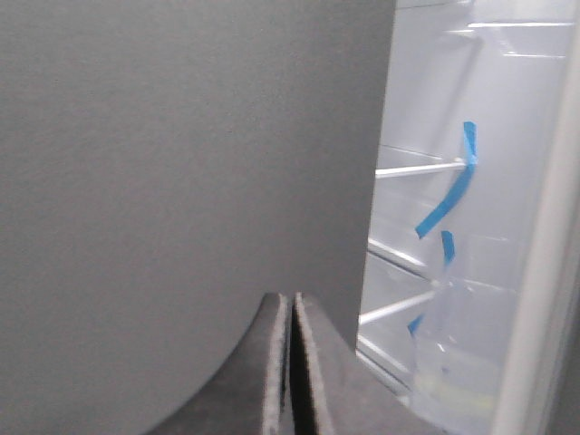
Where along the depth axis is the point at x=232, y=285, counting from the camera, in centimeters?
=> about 31.4 cm
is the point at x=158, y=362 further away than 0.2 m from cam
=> yes
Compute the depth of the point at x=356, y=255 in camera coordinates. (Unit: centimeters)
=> about 37.2 cm
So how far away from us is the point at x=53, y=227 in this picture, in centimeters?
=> about 23.8 cm
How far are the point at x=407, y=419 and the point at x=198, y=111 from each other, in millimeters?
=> about 232 mm
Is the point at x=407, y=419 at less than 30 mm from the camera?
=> no
